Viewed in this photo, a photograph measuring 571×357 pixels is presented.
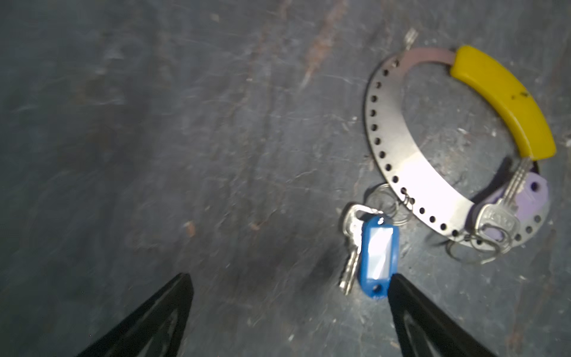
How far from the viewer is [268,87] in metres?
0.122

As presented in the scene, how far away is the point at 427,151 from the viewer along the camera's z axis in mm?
124

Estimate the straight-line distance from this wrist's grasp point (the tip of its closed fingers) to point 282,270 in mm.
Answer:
31

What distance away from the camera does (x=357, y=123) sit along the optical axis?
123 millimetres

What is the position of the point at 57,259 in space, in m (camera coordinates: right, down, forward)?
(-0.142, 0.050, 0.123)

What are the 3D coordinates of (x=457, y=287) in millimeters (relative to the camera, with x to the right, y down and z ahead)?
(106, 68, 126)

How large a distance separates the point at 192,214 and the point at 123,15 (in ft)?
0.392

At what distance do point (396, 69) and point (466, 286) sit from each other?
0.135 m

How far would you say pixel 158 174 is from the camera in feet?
0.401

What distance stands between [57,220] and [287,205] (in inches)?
5.56

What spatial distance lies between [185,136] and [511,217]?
0.684 ft

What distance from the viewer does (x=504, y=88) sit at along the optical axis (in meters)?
0.119

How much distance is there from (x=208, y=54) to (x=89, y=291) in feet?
0.508

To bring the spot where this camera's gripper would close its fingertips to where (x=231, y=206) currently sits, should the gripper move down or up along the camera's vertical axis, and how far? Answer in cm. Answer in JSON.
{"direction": "up", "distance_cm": 3.2}

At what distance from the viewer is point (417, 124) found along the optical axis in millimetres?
124

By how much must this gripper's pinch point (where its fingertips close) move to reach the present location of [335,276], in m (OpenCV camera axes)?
(0.029, 0.010, 0.031)

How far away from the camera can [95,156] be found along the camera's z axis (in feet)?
0.399

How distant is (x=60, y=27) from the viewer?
120 mm

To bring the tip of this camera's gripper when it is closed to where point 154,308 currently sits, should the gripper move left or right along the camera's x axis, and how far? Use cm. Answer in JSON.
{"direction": "left", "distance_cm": 4.9}

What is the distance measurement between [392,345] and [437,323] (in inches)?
3.38

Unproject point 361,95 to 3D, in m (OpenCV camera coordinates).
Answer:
(0.044, -0.045, 0.123)

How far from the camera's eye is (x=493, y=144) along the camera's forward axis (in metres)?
0.125
